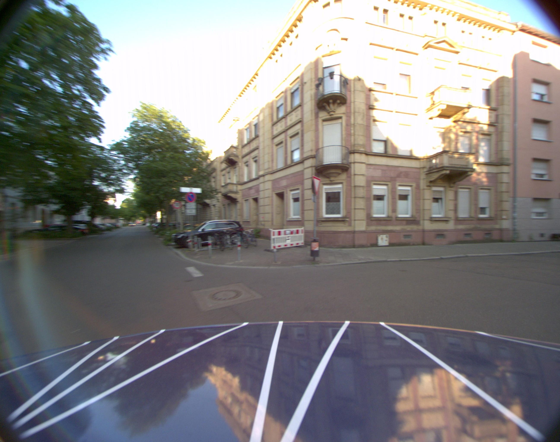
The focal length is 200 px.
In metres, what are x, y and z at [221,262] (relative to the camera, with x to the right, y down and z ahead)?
(-2.52, 1.64, 8.31)

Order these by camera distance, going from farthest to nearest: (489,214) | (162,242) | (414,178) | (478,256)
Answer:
(162,242) → (489,214) → (414,178) → (478,256)

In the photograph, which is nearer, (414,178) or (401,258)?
(401,258)

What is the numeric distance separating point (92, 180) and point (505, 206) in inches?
1414

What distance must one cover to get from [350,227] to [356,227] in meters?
0.29

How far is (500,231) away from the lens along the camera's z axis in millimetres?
12824

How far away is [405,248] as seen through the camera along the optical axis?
11.1 meters

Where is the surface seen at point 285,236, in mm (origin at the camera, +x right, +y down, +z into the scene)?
(239, 697, 10122)

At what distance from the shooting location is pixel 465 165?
10.8 m

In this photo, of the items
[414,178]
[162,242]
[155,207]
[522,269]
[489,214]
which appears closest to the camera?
[522,269]

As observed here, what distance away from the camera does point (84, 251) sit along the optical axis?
39.1 feet

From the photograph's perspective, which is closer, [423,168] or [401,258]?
[401,258]

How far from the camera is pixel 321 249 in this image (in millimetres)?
10581

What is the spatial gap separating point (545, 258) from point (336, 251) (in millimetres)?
9544

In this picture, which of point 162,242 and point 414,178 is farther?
point 162,242

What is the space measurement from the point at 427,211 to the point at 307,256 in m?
7.95

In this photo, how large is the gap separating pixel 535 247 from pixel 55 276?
23063mm

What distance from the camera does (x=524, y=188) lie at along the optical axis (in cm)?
1331

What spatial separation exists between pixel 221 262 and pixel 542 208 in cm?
2206

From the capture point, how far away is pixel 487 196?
12849 mm

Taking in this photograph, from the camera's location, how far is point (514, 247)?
38.7 ft

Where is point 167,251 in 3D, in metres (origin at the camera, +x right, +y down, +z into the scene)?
(-6.77, 1.72, 11.77)

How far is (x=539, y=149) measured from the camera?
13.6 metres
